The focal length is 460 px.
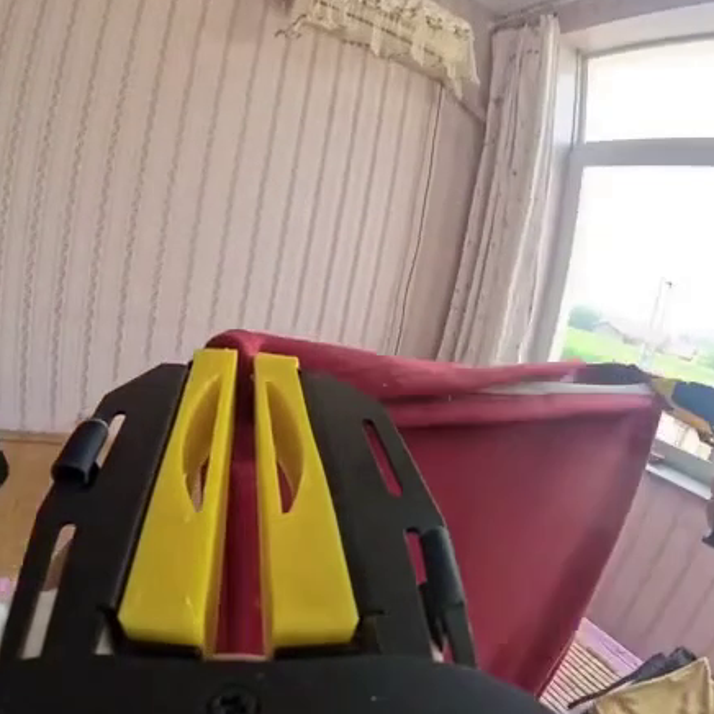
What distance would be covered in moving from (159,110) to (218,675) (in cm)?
185.0

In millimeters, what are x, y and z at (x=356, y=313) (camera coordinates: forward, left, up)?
(2248, 1, 209)

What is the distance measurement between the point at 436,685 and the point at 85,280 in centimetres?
177.7

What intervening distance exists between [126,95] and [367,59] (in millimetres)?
1096

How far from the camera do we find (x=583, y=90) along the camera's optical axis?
2090 mm

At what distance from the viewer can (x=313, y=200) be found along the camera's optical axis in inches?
76.10

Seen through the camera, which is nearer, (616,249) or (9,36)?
(9,36)

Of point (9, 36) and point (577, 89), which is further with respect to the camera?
point (577, 89)

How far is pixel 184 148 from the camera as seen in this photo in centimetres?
156.1

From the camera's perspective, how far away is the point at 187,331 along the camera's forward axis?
1.782 m

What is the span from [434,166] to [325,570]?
2384 millimetres

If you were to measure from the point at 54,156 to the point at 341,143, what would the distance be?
119.8 centimetres

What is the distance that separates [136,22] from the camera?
4.303 ft

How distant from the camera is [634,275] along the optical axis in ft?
6.406

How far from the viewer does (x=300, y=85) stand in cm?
174.3

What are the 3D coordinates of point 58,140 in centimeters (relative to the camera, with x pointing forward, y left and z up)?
(128.5, 102.3, 78.3)

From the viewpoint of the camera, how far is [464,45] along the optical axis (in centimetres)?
194.4

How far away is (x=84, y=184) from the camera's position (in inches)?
54.53

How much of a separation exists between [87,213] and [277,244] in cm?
79.3

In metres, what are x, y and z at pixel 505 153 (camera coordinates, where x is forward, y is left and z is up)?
(2.164, -0.778, 0.996)
